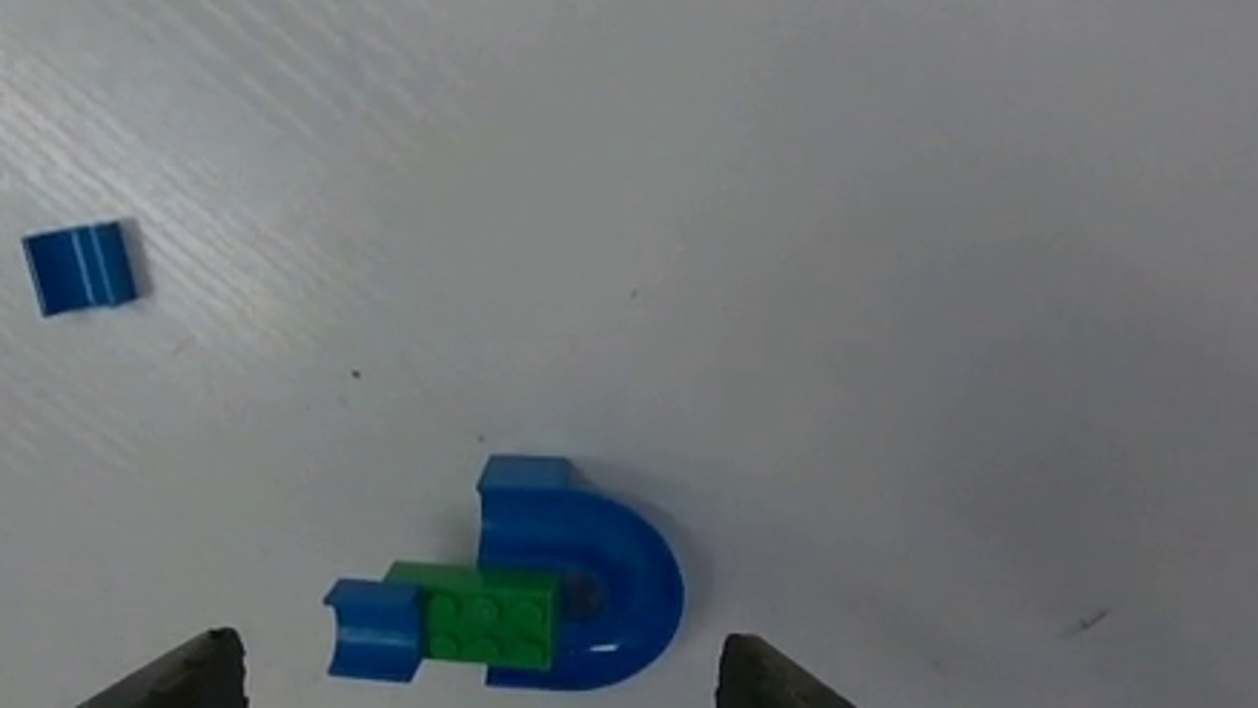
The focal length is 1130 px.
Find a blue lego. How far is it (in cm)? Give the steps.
Location: (75, 265)
Edges: (31, 277), (130, 260)
Size in the image = sqrt((130 - 31)^2 + (277 - 260)^2) = 100 px
Actual size: about 1.9 cm
Depth = focal length * actual size / size in the image = 1130 * 1.9 / 100 = 21.5 cm
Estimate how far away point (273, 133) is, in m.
0.21
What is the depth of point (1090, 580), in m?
0.22
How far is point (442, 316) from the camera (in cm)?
21.6
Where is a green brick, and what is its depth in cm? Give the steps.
Location: (488, 617)
Edges: (465, 661), (473, 570)
Size in the image = sqrt((473 - 465)^2 + (661 - 570)^2) = 91 px
Actual size: about 1.7 cm
Depth = focal length * actual size / size in the image = 1130 * 1.7 / 91 = 21.1 cm
